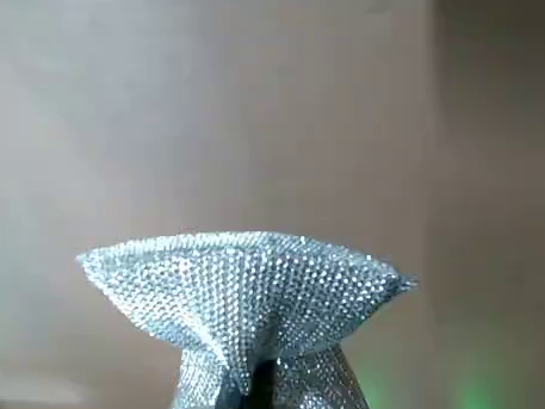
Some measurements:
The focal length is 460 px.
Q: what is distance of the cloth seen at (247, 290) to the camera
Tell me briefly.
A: The cloth seen at (247, 290) sits about 0.124 m away.
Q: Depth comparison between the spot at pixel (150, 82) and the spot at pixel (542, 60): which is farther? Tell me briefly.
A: The farther one is the spot at pixel (150, 82).
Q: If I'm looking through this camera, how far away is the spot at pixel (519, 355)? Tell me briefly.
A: Somewhere near 0.374 m.
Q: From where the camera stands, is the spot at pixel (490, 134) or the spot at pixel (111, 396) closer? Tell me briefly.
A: The spot at pixel (490, 134), by the look of it.
